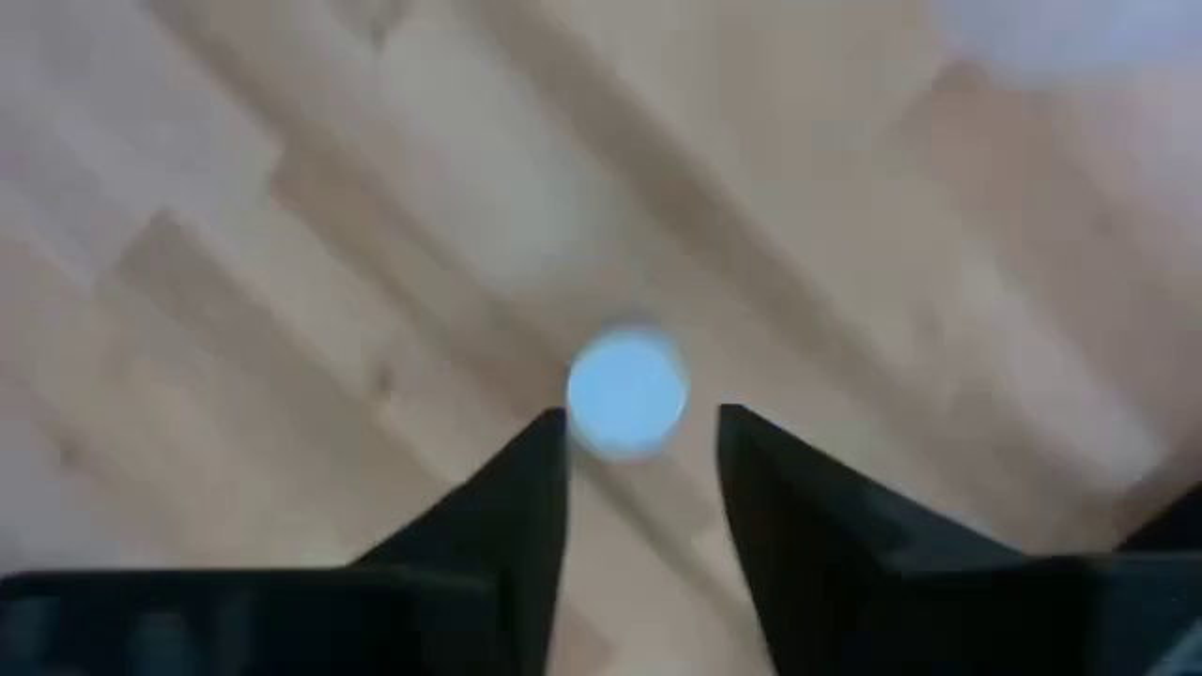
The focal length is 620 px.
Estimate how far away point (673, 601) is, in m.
0.21
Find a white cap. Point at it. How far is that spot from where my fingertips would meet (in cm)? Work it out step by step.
Where the fingertips would meet: at (655, 437), depth ≈ 10.9 cm
White cap: at (628, 378), depth ≈ 14.3 cm
Forward = object depth - fingertip depth = 14.3 - 10.9 = 3.4 cm
Right of the fingertips ≈ -0.3 cm
Down from the fingertips ≈ -0.8 cm
Total distance = sqrt(forward^2 + right^2 + down^2) = sqrt(3.4^2 + (-0.3)^2 + (-0.8)^2) = 3.5 cm
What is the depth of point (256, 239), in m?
0.21
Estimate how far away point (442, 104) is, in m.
0.20
